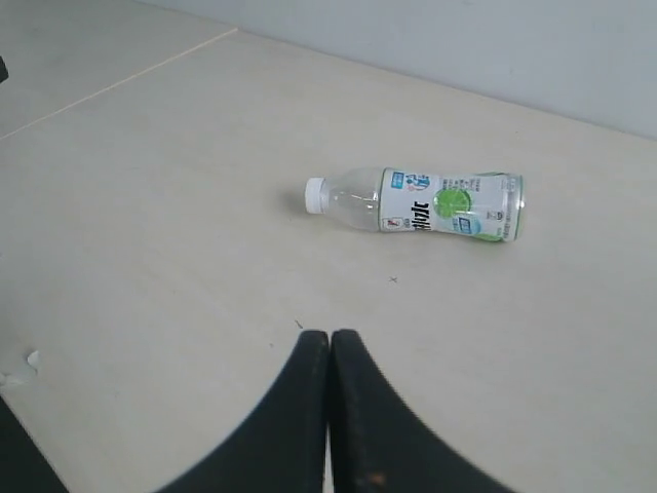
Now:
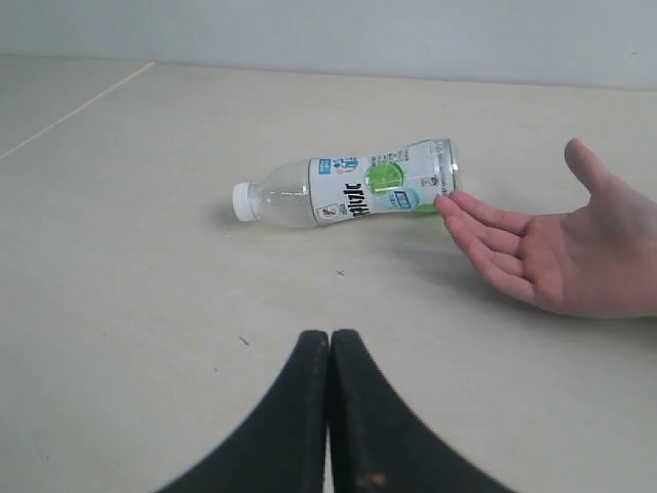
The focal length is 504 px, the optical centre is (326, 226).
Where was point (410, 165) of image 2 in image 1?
[479, 196]
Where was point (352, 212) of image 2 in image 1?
[414, 226]
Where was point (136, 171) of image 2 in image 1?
[213, 139]
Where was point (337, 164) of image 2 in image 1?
[409, 180]
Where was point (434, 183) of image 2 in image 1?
[499, 217]
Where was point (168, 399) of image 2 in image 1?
[227, 364]
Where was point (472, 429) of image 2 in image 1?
[496, 452]
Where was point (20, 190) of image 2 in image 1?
[104, 137]
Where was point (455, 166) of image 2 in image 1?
[522, 204]
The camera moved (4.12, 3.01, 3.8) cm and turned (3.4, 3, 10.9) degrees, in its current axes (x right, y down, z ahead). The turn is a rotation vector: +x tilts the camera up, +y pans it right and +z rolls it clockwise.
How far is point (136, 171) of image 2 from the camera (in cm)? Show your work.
Same point in image 1: (213, 139)
Lens distortion: small
Corrected for the turn = (213, 139) rotated by (-3.4, -3, -10.9) degrees = (174, 194)
Shift in x = 174 - 136 = 38 px
Pixels from centre = 174 - 326 = -152 px
Depth = (focal length * move right - pixels from centre * move ahead) / shift = (504 * 4.12 - (-152) * 3.8) / 38 = (2076.48 - (-577.6)) / 38 = 2654.08 / 38 = 69.8 cm
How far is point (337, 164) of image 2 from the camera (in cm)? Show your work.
Same point in image 1: (409, 180)
Lens distortion: small
Corrected for the turn = (409, 180) rotated by (-3.4, -3, -10.9) degrees = (375, 198)
Shift in x = 375 - 337 = 38 px
Pixels from centre = 375 - 326 = 49 px
Depth = (focal length * move right - pixels from centre * move ahead) / shift = (504 * 4.12 - 49 * 3.8) / 38 = (2076.48 - 186.2) / 38 = 1890.28 / 38 = 49.7 cm
